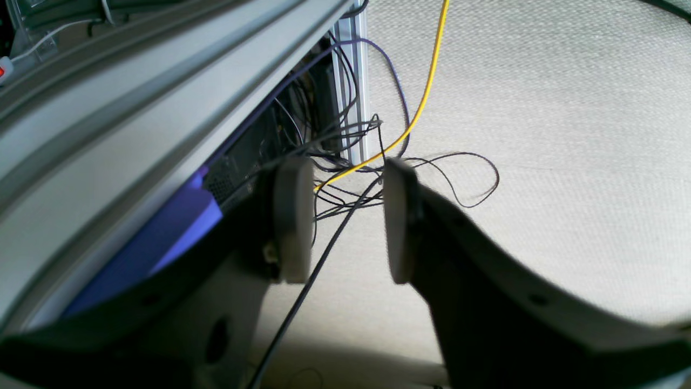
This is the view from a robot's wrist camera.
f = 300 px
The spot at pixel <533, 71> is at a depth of 44.8cm.
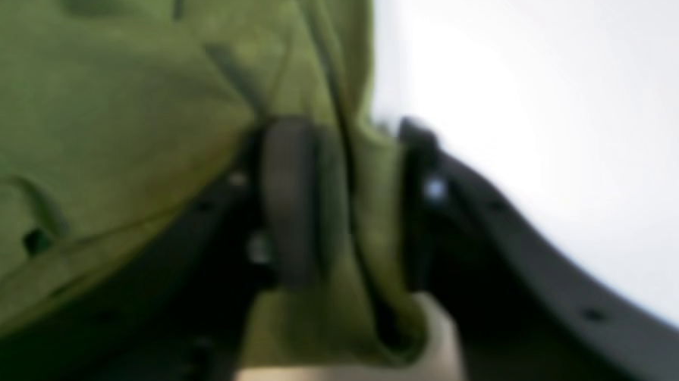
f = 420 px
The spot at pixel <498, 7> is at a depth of 10.0cm.
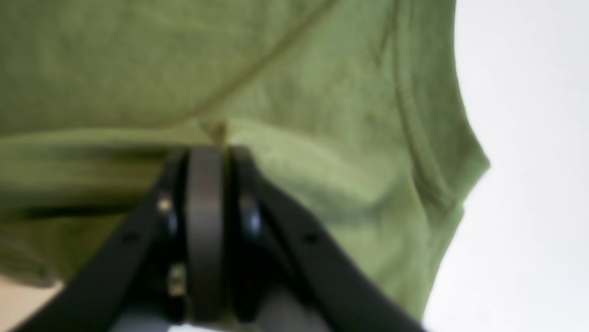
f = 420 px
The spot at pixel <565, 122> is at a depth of 19.7cm.
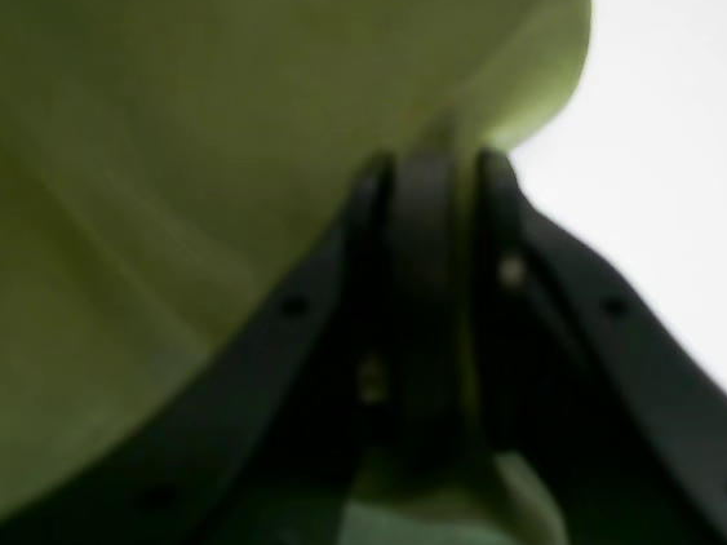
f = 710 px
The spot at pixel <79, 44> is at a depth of 15.0cm.
